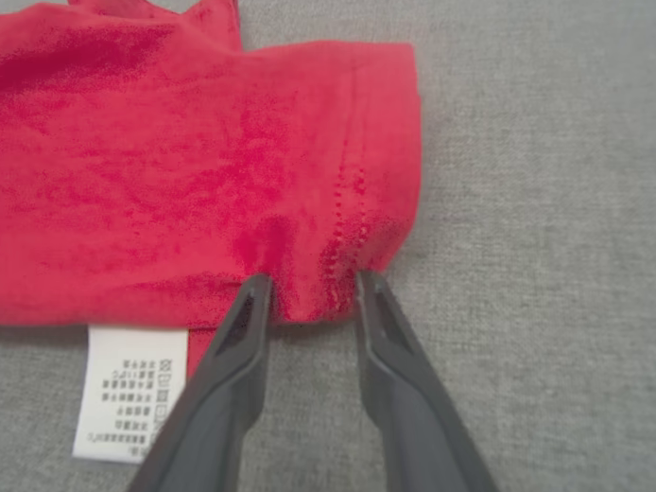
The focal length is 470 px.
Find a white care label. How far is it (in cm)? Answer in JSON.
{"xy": [128, 392], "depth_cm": 10.2}
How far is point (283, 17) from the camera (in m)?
0.182
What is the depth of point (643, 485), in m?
0.075
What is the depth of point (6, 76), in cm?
13.9
